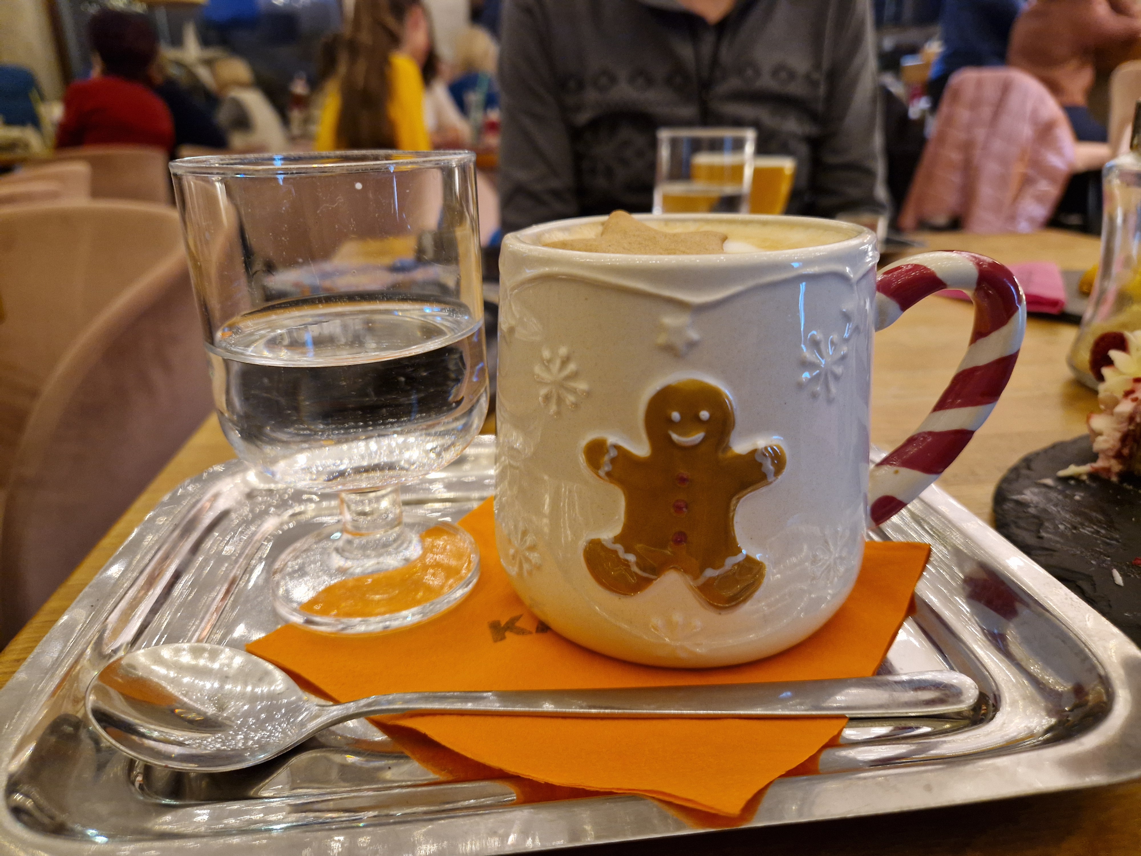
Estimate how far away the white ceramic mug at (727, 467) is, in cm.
18.1
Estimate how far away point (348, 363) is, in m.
0.15
